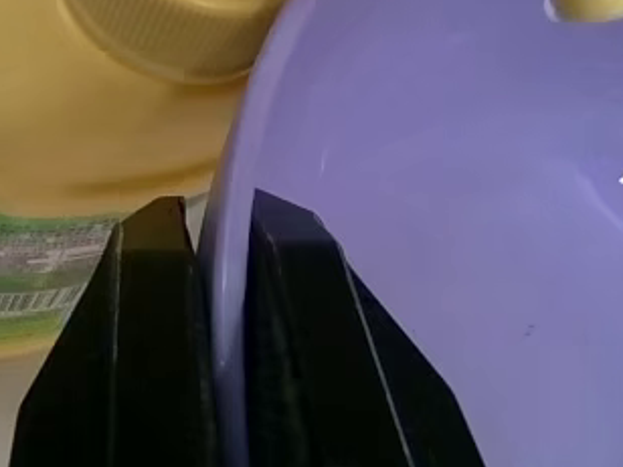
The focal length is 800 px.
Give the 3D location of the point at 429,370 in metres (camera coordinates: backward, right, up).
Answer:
(-0.072, 0.010, -0.011)

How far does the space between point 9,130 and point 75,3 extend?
0.068ft

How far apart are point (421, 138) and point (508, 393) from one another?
0.043 metres

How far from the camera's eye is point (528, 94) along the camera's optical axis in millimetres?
140

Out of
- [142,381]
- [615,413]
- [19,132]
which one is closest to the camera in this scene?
[142,381]

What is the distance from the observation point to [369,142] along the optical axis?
4.97 inches

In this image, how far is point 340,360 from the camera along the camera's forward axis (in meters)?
0.068

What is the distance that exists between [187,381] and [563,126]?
10.2 centimetres

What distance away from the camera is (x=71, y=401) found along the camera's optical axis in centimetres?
6.2

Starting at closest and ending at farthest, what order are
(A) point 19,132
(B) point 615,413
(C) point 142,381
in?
(C) point 142,381, (A) point 19,132, (B) point 615,413

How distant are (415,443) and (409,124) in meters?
0.074

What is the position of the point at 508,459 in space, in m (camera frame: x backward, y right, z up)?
(-0.131, 0.029, -0.034)

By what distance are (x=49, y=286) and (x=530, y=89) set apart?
3.84 inches

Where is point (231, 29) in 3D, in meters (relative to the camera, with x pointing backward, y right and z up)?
(-0.098, -0.010, 0.026)

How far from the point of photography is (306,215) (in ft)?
0.271

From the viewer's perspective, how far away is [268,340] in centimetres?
7.1

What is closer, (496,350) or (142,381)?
(142,381)

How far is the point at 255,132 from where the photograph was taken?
0.078 m

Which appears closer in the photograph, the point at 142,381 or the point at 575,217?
the point at 142,381

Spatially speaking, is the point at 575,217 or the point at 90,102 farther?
the point at 575,217

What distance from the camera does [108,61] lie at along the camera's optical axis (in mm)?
106

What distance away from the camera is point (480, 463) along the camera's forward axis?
0.067 m
